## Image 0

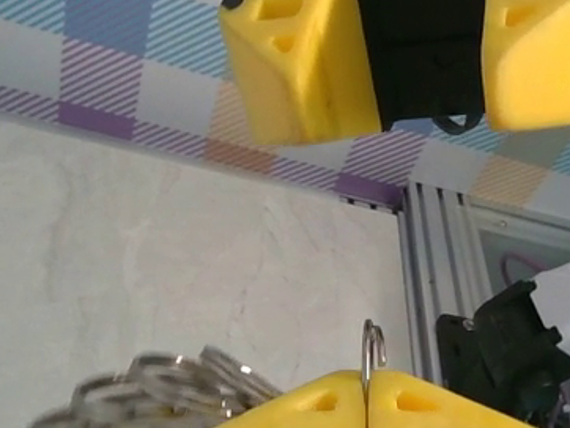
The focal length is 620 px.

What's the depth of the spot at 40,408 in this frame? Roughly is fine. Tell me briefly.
The spot at 40,408 is at a depth of 49 cm.
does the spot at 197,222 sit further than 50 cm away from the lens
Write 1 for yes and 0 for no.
1
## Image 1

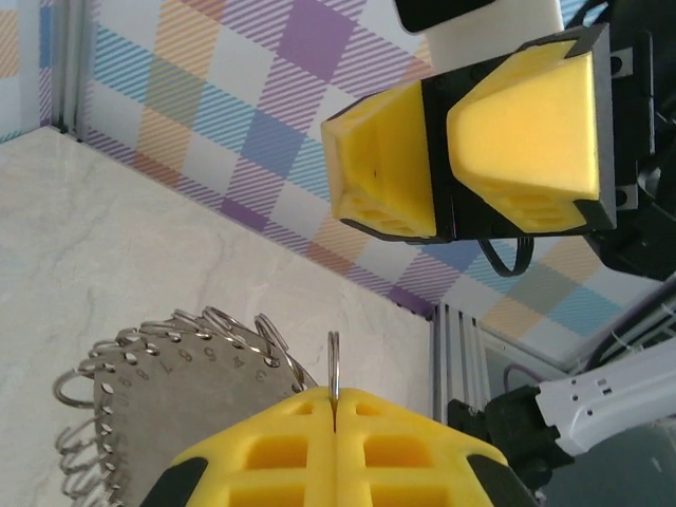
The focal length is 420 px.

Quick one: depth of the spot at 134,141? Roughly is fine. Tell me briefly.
The spot at 134,141 is at a depth of 72 cm.
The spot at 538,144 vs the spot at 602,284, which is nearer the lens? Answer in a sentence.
The spot at 538,144 and the spot at 602,284 differ in depth, and the closer of them is the spot at 538,144.
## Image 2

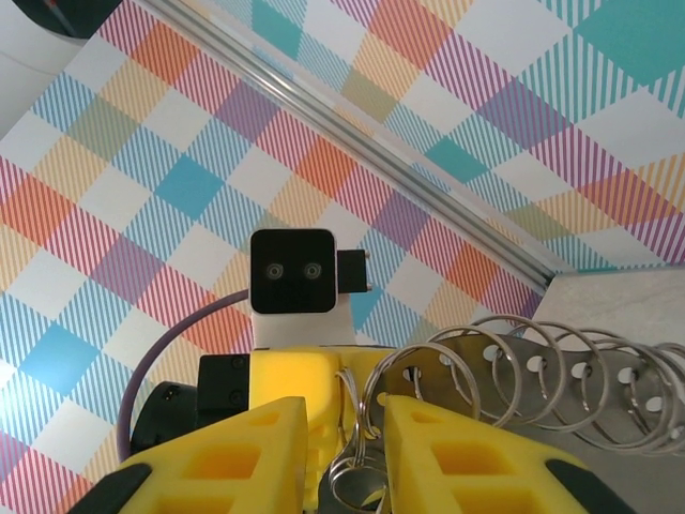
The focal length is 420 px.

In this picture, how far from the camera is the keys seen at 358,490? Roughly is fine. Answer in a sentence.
From the lens, the keys seen at 358,490 are about 12 cm away.
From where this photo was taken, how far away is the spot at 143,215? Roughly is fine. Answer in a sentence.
Measured from the camera, the spot at 143,215 is 72 cm away.
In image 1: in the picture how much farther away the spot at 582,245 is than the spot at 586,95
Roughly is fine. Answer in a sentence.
Along the viewing axis, the spot at 582,245 lies beyond the spot at 586,95 by 57 cm.
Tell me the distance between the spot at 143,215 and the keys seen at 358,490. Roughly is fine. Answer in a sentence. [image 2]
The estimated distance from the keys seen at 358,490 to the spot at 143,215 is 70 cm.
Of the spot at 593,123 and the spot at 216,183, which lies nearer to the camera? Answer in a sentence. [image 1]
Between the spot at 593,123 and the spot at 216,183, the lens is nearest to the spot at 593,123.
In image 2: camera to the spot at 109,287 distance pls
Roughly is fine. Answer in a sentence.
From the lens, the spot at 109,287 is about 70 cm away.
